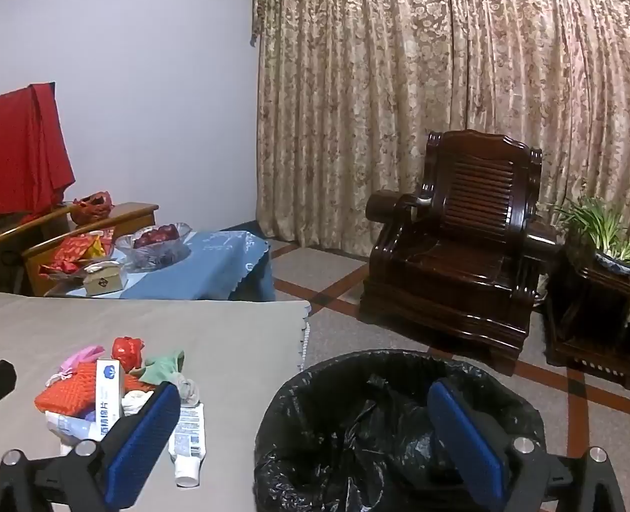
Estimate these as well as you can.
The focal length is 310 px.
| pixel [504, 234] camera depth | 1454 millimeters. |
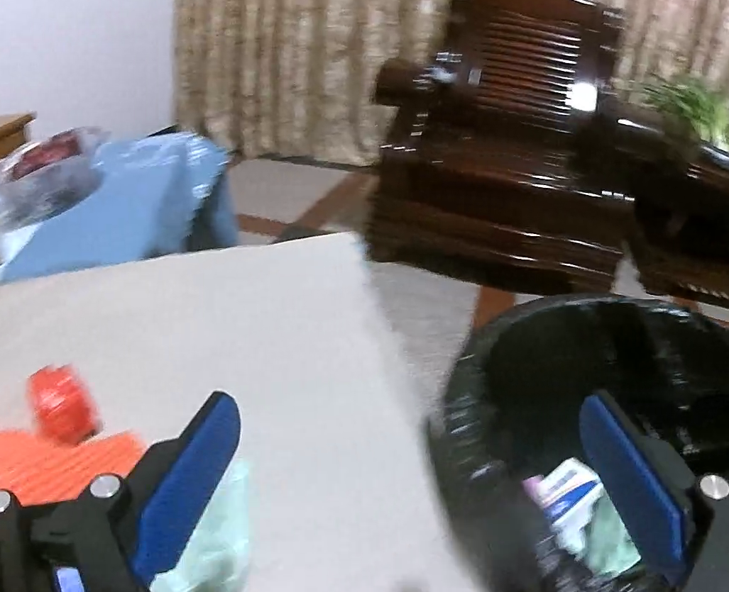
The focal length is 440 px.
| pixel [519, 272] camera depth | 1344 millimeters. |
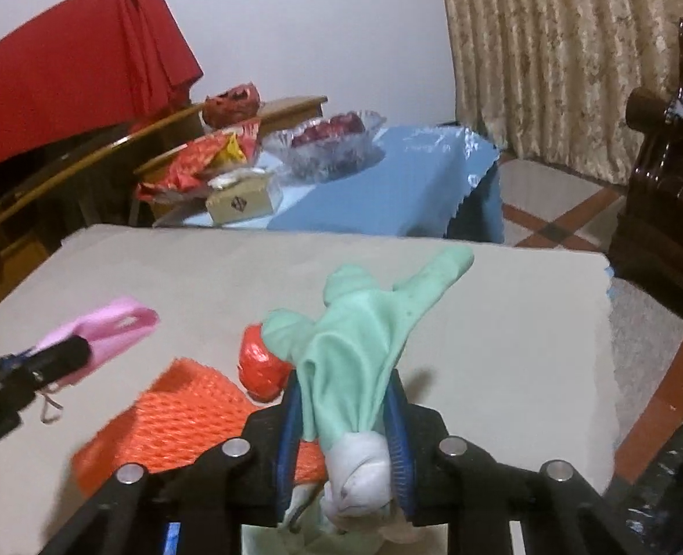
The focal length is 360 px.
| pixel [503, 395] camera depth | 239 millimeters. |
